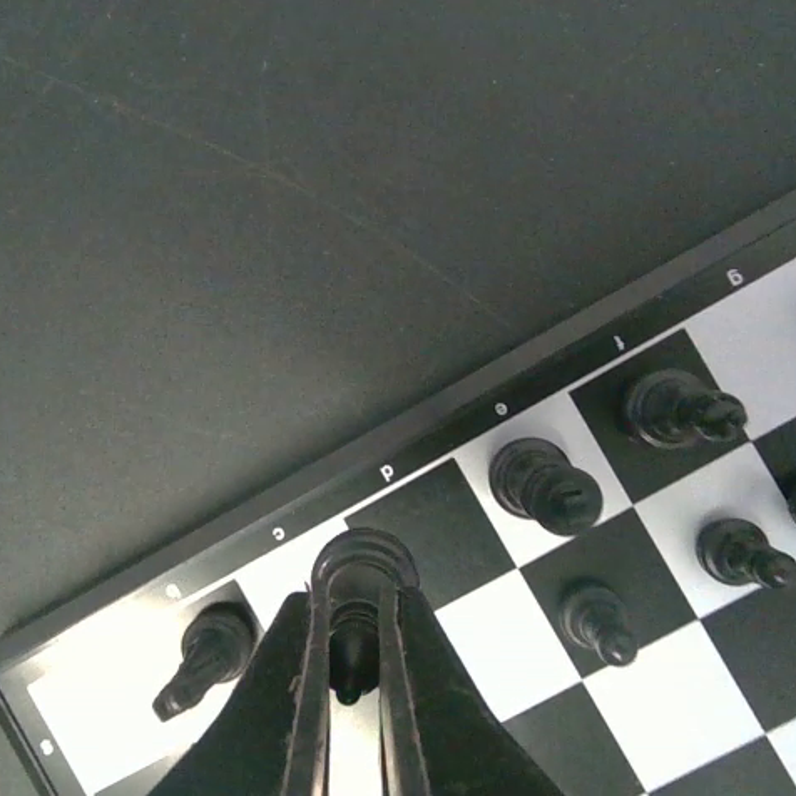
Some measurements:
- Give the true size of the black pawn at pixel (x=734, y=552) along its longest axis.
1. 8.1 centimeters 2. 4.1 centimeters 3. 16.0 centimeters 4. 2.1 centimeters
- 4. 2.1 centimeters
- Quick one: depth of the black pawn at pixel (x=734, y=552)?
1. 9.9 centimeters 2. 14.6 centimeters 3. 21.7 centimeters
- 2. 14.6 centimeters
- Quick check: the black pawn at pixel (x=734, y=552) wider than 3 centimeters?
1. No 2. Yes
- 1. No
